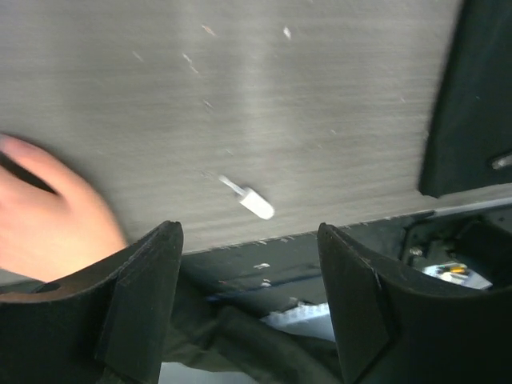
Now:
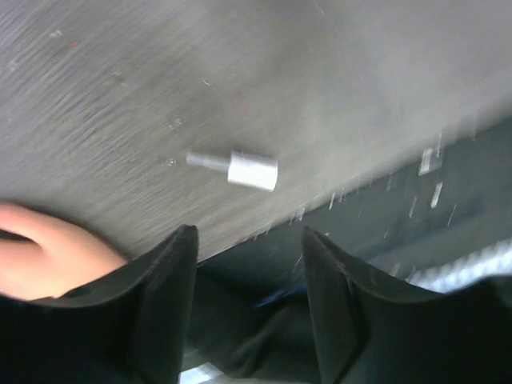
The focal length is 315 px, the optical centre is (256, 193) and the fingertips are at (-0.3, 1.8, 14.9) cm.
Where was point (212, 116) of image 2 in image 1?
[250, 159]
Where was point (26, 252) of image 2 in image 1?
[42, 199]
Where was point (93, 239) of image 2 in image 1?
[105, 208]
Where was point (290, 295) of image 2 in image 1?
[228, 298]
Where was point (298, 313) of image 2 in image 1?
[236, 312]
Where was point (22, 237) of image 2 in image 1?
[45, 184]
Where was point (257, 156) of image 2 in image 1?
[259, 195]
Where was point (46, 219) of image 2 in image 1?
[76, 177]
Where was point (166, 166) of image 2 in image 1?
[198, 175]
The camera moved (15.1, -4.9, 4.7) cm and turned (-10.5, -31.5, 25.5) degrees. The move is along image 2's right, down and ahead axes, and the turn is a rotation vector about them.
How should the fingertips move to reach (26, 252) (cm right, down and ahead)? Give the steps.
Match in image 1: (42, 199)
Lens distortion: small
Without the rotation = (42, 199) rotated by (10.5, 31.5, -25.5) degrees = (244, 187)
Shift in x = 244 - 26 = 218 px
Pixels from centre = 244 - 256 = -12 px
Depth = (focal length · move right - pixels from centre · move ahead) / shift = (315 · 15.1 - (-12) · 4.7) / 218 = (4756.5 - (-56.4)) / 218 = 4812.9 / 218 = 22.1 cm
Right of the camera ≈ -16.4 cm
Down from the camera ≈ 4.2 cm
Offset = (right, down, depth) - fingertips = (-16.4, 4.2, 22.1) - (-0.3, 1.8, 14.9) = (-16.1, 2.4, 7.2) cm
If I closed now, would that point be between the fingertips? no
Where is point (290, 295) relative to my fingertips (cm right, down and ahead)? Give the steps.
Match in image 1: (228, 298)
Lens distortion: small
Without the rotation = (228, 298) rotated by (10.5, 31.5, -25.5) degrees = (447, 208)
Shift in x = 447 - 290 = 157 px
Pixels from centre = 447 - 256 = 191 px
Depth = (focal length · move right - pixels from centre · move ahead) / shift = (315 · 15.1 - 191 · 4.7) / 157 = (4756.5 - 897.7) / 157 = 3858.8 / 157 = 24.6 cm
Right of the camera = (x - centre x) · depth / focal length = (290 - 256) · 24.6 / 315 = 2.7 cm
Down from the camera = (y - centre y) · depth / focal length = (295 - 193) · 24.6 / 315 = 8.0 cm
Offset = (right, down, depth) - fingertips = (2.7, 8.0, 24.6) - (-0.3, 1.8, 14.9) = (3.0, 6.2, 9.7) cm
If I closed now, would that point be between the fingertips? no
